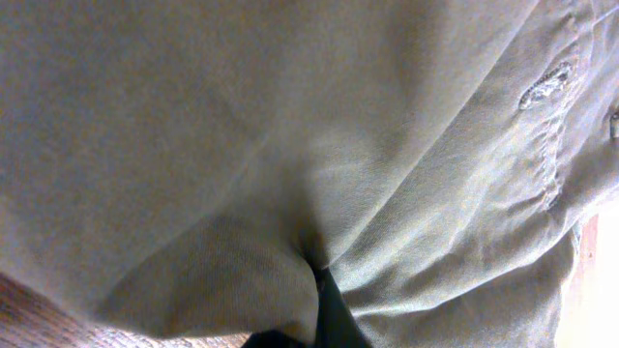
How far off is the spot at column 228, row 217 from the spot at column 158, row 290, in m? 0.030 metres or so.
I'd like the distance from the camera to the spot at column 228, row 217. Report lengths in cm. 10.4 centimetres, roughly.
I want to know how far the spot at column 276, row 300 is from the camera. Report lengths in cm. 9.3 centimetres or so.
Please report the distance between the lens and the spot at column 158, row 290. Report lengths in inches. Roughly 3.7 inches.
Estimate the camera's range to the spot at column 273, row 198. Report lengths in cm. Estimated at 11.0 centimetres.
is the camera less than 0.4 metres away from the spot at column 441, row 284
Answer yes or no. Yes
